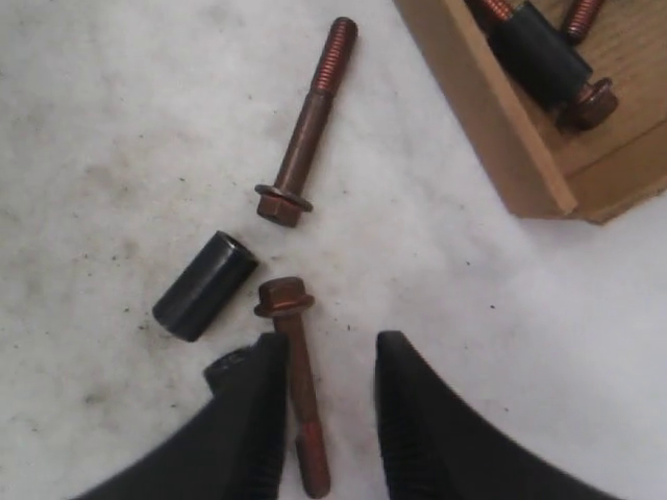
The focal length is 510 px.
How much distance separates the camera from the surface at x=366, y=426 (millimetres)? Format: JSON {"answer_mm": 182}
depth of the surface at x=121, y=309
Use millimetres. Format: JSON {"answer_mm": 173}
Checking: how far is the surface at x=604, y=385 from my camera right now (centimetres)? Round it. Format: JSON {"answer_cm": 19}
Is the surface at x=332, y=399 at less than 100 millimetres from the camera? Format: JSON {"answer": false}
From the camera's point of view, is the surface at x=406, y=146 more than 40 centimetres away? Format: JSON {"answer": false}
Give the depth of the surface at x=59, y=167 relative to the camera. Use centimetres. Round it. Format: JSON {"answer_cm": 17}
